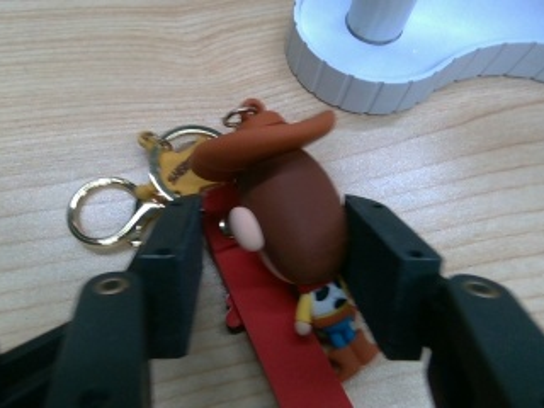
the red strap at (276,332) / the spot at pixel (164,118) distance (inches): 3.2
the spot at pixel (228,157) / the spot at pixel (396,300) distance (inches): 1.7
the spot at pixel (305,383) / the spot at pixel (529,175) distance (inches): 4.2
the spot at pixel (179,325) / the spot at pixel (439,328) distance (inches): 1.9
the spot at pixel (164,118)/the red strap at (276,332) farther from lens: spot at pixel (164,118)
